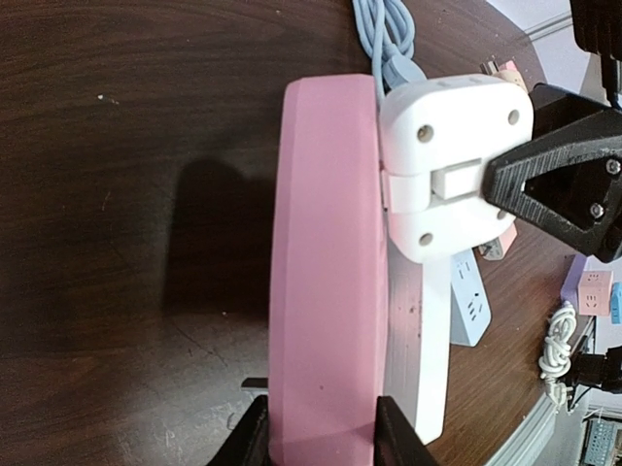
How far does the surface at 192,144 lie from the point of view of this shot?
approx. 16.7 cm
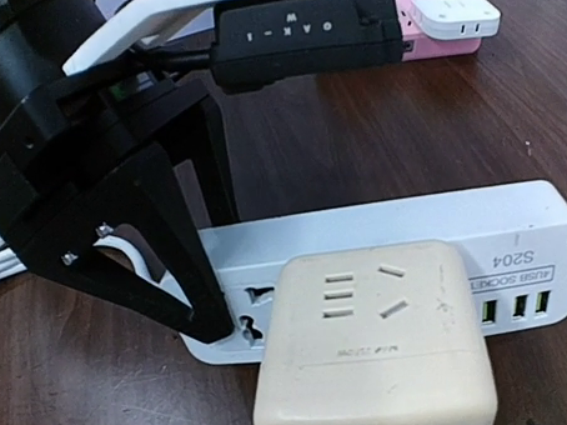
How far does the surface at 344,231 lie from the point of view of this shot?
approx. 14.5 cm
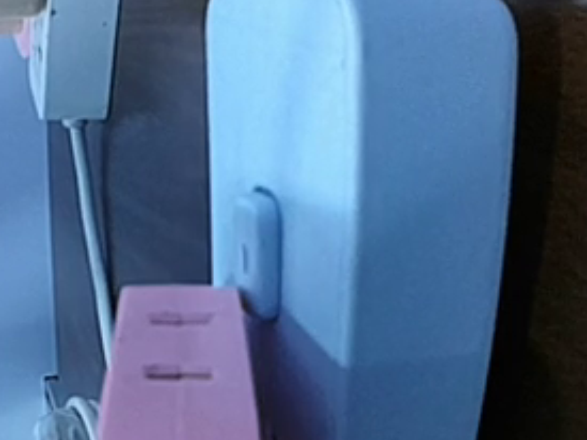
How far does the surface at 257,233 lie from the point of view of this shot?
approx. 9.4 cm
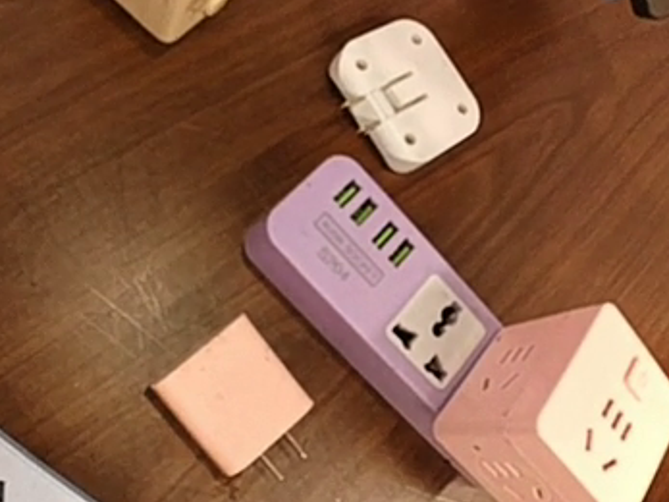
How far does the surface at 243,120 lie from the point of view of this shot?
approx. 27.1 cm
